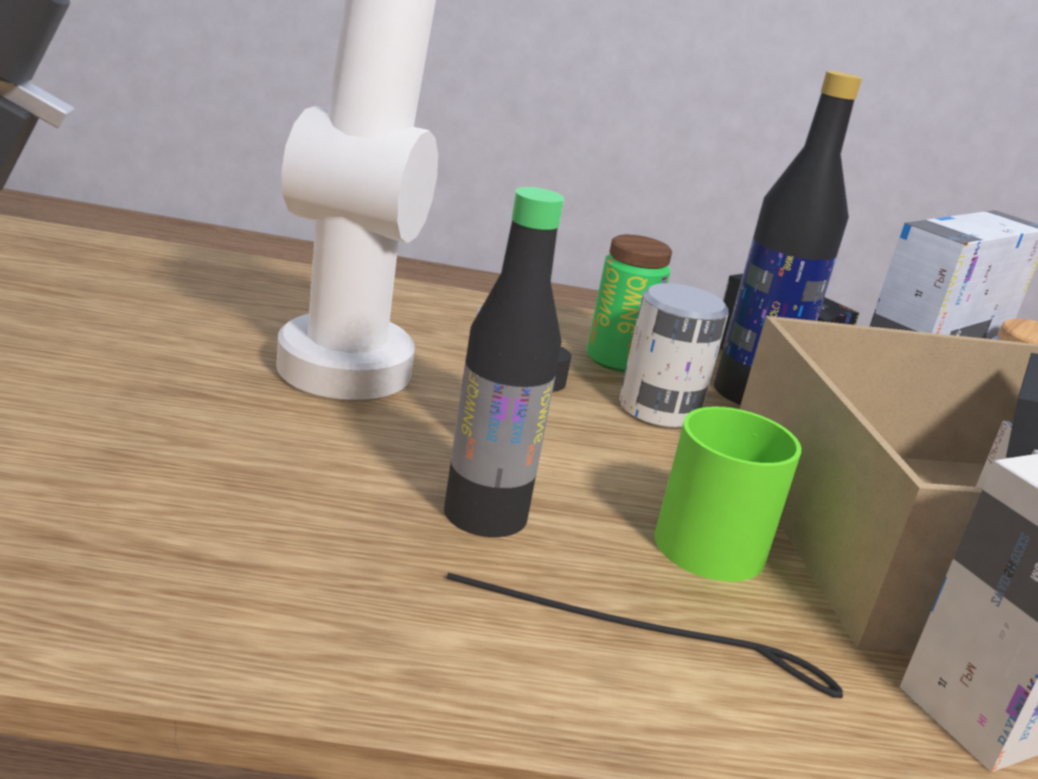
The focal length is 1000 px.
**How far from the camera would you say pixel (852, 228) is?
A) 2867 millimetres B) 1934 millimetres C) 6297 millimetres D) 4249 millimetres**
A)

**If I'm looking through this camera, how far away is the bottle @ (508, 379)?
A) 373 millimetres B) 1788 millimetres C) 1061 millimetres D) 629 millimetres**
D)

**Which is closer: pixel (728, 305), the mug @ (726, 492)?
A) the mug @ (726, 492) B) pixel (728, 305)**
A)

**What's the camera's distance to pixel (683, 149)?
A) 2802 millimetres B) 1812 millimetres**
A)

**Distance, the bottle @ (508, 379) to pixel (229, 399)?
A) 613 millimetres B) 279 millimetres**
B)

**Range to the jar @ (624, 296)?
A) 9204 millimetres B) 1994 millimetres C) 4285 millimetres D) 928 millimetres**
D)

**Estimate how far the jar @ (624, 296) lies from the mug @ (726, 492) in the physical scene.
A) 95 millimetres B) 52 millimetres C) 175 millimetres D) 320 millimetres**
D)

